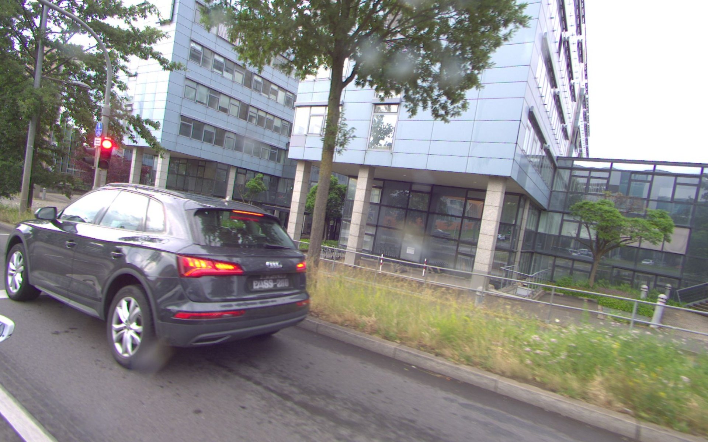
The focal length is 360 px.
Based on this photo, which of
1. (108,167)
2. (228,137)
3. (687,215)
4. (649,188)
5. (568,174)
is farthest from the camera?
(228,137)

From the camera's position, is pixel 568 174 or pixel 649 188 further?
pixel 649 188

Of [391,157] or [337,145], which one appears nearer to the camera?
[337,145]

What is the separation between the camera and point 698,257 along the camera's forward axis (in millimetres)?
24069

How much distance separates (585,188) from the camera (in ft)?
108

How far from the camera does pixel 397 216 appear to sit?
26.5 m

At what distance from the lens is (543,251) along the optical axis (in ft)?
95.5

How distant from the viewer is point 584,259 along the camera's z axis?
27550 millimetres

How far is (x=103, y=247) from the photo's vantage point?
3613 mm

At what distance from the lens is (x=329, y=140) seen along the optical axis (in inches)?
274

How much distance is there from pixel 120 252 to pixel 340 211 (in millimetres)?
29337

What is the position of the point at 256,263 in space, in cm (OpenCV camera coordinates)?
(-93, 29, 341)

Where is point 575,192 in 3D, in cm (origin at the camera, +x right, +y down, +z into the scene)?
(1693, -289, 2808)

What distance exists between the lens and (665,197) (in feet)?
90.7

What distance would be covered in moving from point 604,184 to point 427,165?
22778 millimetres

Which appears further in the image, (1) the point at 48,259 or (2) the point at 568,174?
(2) the point at 568,174

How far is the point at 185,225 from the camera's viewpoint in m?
3.36

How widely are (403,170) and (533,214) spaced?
12385 millimetres

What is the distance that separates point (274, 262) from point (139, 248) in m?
1.23

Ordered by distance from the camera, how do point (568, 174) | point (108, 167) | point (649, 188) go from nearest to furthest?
point (108, 167) → point (568, 174) → point (649, 188)

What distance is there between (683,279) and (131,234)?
32143mm

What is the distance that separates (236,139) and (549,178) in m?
30.4

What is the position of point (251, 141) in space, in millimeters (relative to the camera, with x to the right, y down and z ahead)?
(-12178, -10107, 42586)
